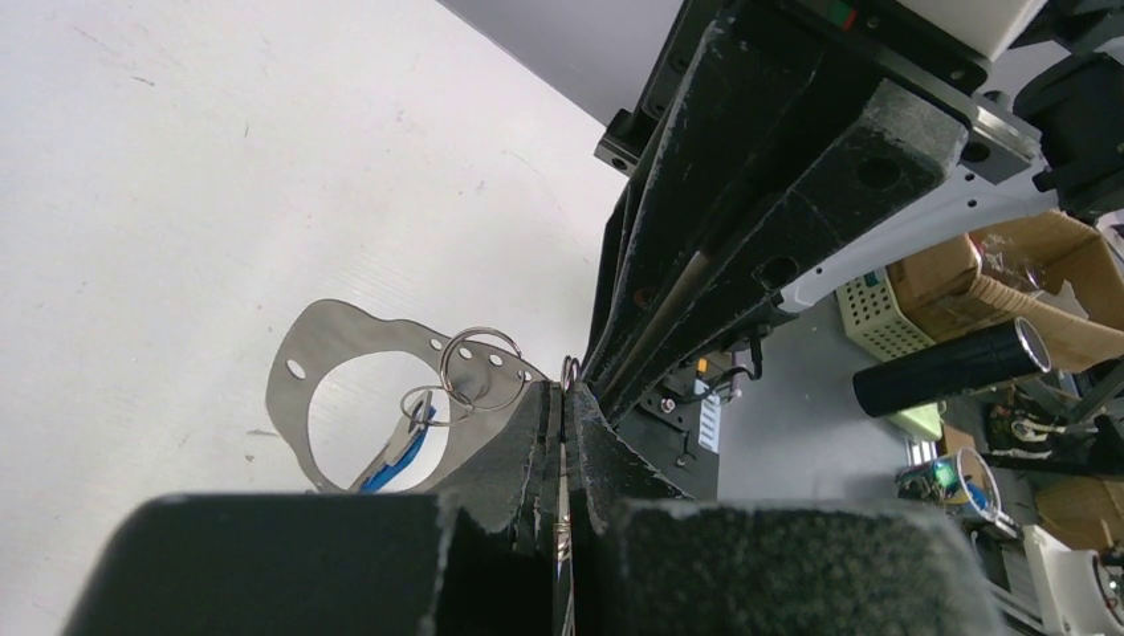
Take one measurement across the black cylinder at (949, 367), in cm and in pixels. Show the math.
Physical span ~ 6.5 cm
Edges: (943, 343), (957, 393)
Span in pixels = sqrt((957 - 943)**2 + (393 - 343)**2) = 52 px
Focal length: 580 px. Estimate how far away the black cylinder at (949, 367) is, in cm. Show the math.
Depth = focal length * physical span / span in pixels = 580 * 6.5 / 52 = 72.5 cm
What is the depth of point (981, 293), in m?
0.703
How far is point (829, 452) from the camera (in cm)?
70.6
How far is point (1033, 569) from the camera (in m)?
0.869
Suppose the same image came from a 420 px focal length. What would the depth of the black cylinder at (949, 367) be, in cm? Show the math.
Depth = focal length * physical span / span in pixels = 420 * 6.5 / 52 = 52.5 cm
